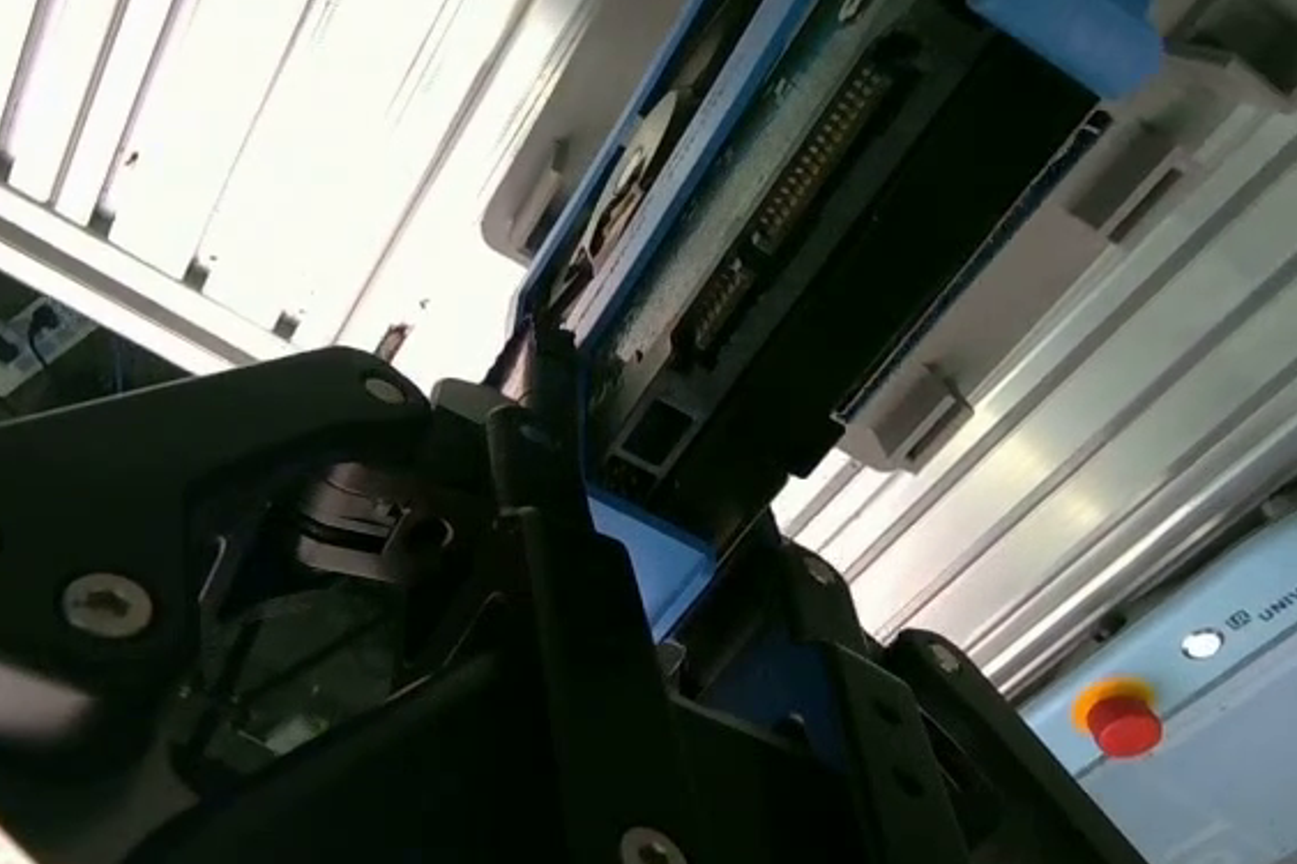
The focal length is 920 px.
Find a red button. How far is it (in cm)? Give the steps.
Position in the image: (1125, 726)
Edges: (1125, 696), (1125, 756)
Size in pixels = 756 − 696 = 60 px
Physical size ≈ 2.8 cm
Depth = focal length × physical size / size in pixels = 920 × 2.8 / 60 = 42.9 cm
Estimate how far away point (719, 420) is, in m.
0.123
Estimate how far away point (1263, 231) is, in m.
0.348
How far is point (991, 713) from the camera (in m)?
0.113
